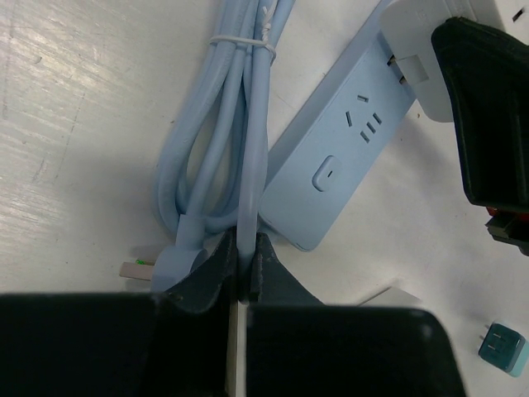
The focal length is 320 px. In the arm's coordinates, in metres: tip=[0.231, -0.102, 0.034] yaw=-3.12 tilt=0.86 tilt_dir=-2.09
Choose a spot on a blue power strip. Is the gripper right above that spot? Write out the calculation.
Blue power strip: at (331, 144)
Going straight down, the gripper lands at: (227, 227)
Gap right in the picture ≈ 0.044 m
Gap up in the picture ≈ 0.043 m
Picture right, in the arm's axes = (cos(yaw), sin(yaw)) = (cos(-3.12), sin(-3.12)) = (-1.000, -0.022)
Picture up, in the arm's axes = (-sin(yaw), cos(yaw)) = (0.022, -1.000)
Move = gap right · picture right + gap up · picture up = 0.044 · (-1.000, -0.022) + 0.043 · (0.022, -1.000) = (-0.043, -0.044) m
Target = tip + move = (0.231, -0.102) + (-0.043, -0.044) = (0.188, -0.146) m
Distance to move = √((-0.043)² + (-0.044)²) = 0.062 m
Lined up (within 0.02 m)? 0.062 ≥ 0.02, so no
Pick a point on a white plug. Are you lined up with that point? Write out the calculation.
White plug: at (408, 21)
Going straight down, the gripper lands at: (227, 227)
Gap right in the picture ≈ 0.059 m
Gap up in the picture ≈ 0.095 m
Picture right, in the arm's axes = (cos(yaw), sin(yaw)) = (cos(-3.12), sin(-3.12)) = (-1.000, -0.022)
Picture up, in the arm's axes = (-sin(yaw), cos(yaw)) = (0.022, -1.000)
Move = gap right · picture right + gap up · picture up = 0.059 · (-1.000, -0.022) + 0.095 · (0.022, -1.000) = (-0.057, -0.096) m
Target = tip + move = (0.231, -0.102) + (-0.057, -0.096) = (0.174, -0.198) m
Distance to move = √((-0.057)² + (-0.096)²) = 0.112 m
Lined up (within 0.02 m)? 0.112 ≥ 0.02, so no
